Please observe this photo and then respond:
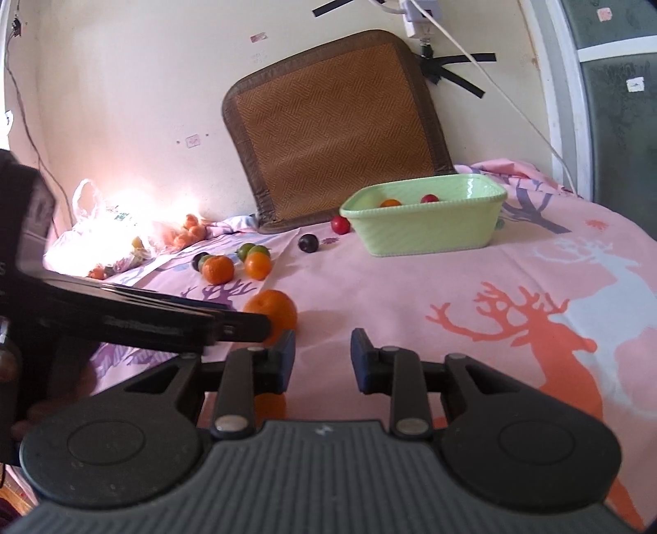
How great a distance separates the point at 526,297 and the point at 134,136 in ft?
2.56

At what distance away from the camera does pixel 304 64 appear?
47.1cm

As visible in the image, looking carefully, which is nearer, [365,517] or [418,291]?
[365,517]

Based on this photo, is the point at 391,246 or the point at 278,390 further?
the point at 391,246

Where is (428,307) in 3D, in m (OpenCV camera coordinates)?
(0.076, 0.032, 0.207)

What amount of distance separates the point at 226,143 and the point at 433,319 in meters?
0.54

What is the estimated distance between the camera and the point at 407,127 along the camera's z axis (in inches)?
19.11

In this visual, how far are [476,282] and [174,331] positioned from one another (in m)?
0.21

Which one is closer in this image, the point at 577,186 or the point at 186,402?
the point at 186,402

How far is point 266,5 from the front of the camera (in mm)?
436

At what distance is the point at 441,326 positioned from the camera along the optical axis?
187 millimetres

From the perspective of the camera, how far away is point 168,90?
0.53 metres

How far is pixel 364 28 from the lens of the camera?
1.437 ft

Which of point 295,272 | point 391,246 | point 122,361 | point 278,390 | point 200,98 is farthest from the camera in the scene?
point 200,98

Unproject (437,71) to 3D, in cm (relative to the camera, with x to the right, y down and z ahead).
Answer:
(21.2, -34.8, 44.9)

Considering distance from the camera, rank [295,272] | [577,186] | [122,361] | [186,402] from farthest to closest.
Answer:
[577,186] > [295,272] > [122,361] > [186,402]

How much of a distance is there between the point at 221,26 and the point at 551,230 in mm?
665

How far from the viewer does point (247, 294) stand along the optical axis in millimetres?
294

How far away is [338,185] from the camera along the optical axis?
552 mm

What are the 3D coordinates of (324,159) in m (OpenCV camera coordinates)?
(0.007, -0.187, 0.536)

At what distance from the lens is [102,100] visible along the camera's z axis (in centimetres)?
54.6

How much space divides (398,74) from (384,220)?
34.9cm

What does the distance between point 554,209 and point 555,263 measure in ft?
0.53
